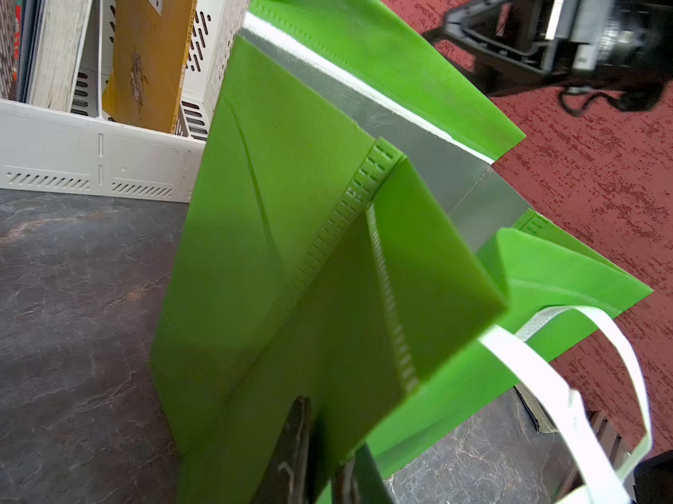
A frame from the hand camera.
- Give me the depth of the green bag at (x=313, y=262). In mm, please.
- ~110 mm
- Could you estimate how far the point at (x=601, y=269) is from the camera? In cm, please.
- ~14.0 cm
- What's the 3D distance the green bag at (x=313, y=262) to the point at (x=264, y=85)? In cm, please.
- ~6.0 cm
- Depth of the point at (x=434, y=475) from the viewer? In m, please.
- ~0.325 m
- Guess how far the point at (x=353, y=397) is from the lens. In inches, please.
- ~2.9 in
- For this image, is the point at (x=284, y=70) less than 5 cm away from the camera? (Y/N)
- N
